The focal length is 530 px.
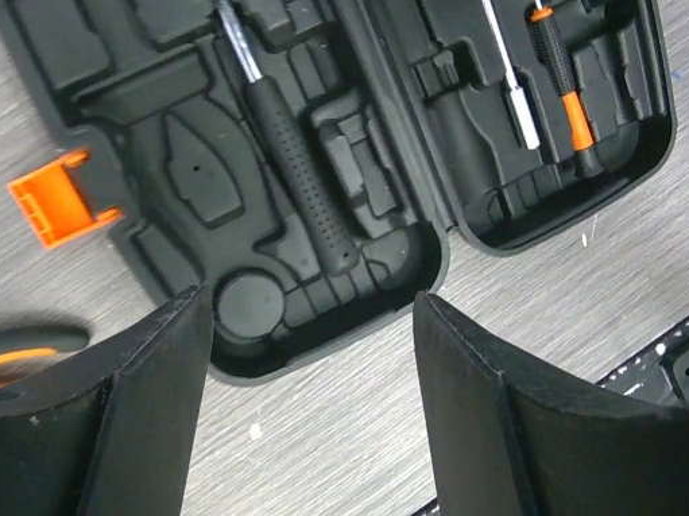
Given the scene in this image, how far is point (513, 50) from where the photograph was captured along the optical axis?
10.76 inches

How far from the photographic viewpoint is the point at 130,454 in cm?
8.5

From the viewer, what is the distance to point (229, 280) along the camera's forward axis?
269mm

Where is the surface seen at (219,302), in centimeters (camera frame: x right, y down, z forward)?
(-6.4, 2.3, 26.9)

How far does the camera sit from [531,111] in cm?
28.7

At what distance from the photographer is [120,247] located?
0.24 metres

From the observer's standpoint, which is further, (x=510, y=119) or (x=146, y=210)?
(x=510, y=119)

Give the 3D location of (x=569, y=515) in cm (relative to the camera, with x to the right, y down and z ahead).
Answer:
(2.7, 3.1, 6.5)

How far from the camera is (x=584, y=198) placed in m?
0.31

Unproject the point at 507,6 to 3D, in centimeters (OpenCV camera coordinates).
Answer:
(8.3, -12.8, 26.7)

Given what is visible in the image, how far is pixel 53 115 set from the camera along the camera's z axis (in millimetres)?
216

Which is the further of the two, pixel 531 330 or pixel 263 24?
pixel 531 330

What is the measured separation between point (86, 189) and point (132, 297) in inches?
2.75

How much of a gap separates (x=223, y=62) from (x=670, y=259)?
1.029ft

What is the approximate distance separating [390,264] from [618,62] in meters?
0.17

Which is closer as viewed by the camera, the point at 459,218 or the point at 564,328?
the point at 459,218

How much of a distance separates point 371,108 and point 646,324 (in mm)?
252

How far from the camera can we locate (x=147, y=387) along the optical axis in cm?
9.3

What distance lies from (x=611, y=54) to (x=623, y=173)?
0.222ft

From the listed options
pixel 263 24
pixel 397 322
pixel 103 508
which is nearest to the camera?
pixel 103 508

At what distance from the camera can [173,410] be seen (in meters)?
0.11

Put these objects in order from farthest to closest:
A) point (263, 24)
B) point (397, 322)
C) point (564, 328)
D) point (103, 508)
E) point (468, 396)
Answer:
point (564, 328) > point (397, 322) > point (263, 24) > point (468, 396) > point (103, 508)

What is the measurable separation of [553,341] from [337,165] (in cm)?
19.5
